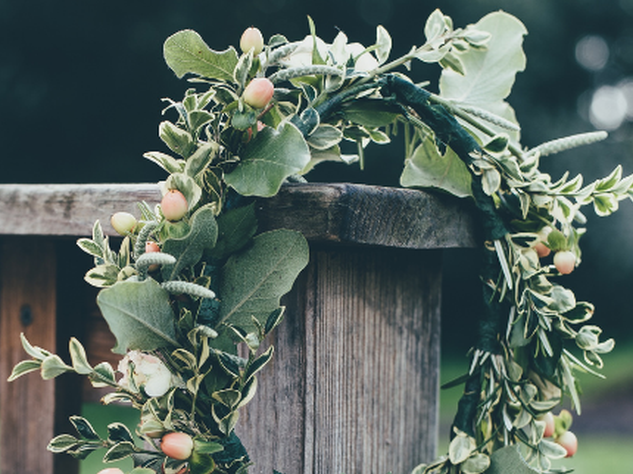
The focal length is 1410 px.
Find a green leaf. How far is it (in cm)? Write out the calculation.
Pixel: (489, 66)
Endpoints: (470, 103), (514, 18)
Span in pixels = √((514 - 470)² + (103 - 18)²) = 96 px
Physical span ≈ 3.8 cm
Distance from the camera = focal length × physical span / span in pixels = 1410 × 3.8 / 96 = 55.8 cm
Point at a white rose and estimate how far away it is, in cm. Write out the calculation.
Pixel: (333, 49)
Endpoints: (283, 59), (371, 53)
Span in pixels = √((371 - 283)² + (59 - 53)²) = 88 px
Physical span ≈ 3.4 cm
Distance from the camera = focal length × physical span / span in pixels = 1410 × 3.4 / 88 = 54.5 cm
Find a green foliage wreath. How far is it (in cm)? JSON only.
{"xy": [236, 306], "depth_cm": 51.8}
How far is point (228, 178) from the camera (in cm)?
50.9
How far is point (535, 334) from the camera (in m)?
0.552
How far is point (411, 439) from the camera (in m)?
0.604
